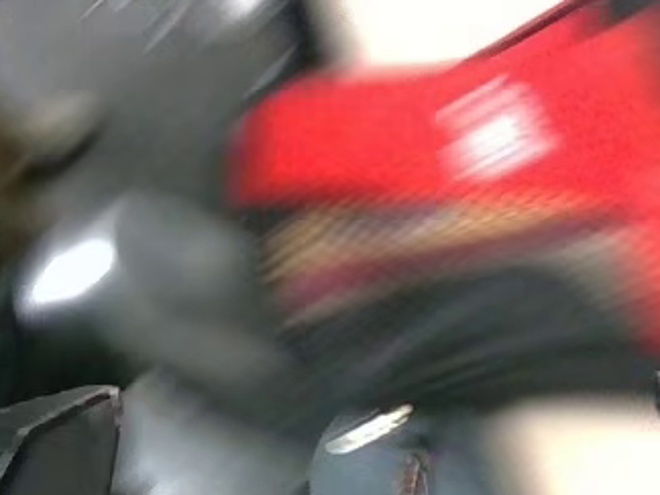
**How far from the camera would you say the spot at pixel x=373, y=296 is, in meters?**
0.253 meters

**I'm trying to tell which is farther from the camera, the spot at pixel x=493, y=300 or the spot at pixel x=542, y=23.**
the spot at pixel x=542, y=23

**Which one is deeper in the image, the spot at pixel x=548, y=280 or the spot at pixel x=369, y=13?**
the spot at pixel x=369, y=13

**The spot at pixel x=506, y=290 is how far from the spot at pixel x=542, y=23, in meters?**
0.101 meters

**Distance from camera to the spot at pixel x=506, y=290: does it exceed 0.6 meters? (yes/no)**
no

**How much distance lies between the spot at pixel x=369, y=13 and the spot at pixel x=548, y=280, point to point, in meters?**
0.125 meters

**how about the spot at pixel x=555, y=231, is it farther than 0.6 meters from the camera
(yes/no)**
no

